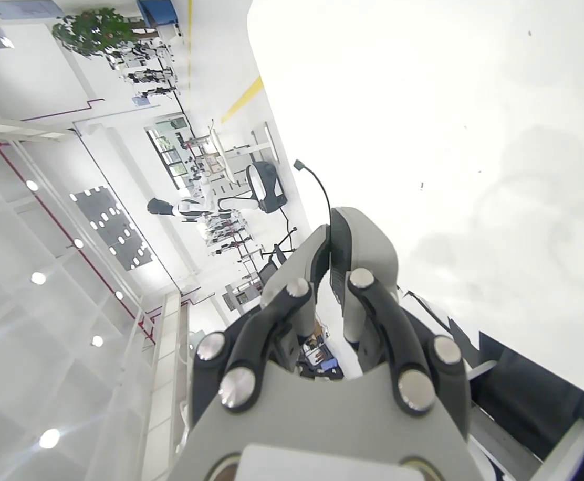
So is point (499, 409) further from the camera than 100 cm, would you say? no
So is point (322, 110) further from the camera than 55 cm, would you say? no
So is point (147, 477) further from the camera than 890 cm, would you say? no
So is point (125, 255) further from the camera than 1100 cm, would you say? no
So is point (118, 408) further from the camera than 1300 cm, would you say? no
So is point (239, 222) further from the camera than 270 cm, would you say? yes
